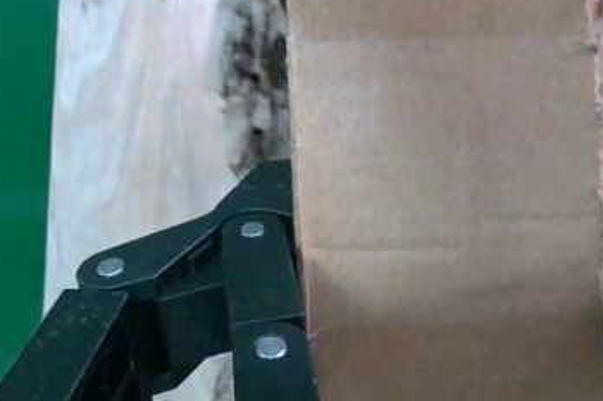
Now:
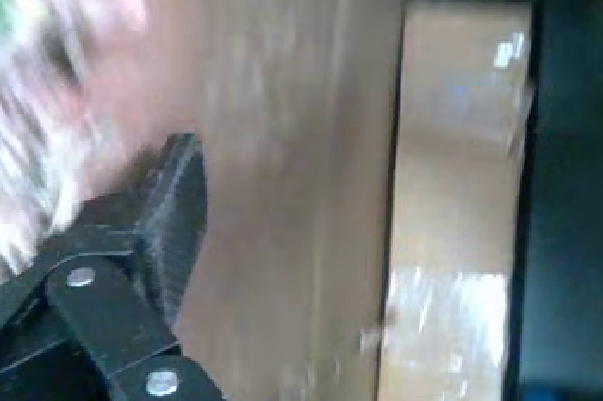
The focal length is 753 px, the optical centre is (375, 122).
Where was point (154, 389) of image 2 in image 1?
on the gripper
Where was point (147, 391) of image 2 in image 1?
on the gripper
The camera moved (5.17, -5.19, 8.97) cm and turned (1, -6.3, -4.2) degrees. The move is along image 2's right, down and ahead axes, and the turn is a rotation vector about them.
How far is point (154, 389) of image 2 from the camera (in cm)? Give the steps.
Match in image 1: it moves with the camera, so can't triangulate
Depth by eye ≈ 8.8 cm
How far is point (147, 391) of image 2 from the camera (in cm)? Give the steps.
Match in image 1: it moves with the camera, so can't triangulate
Depth by eye ≈ 8.8 cm
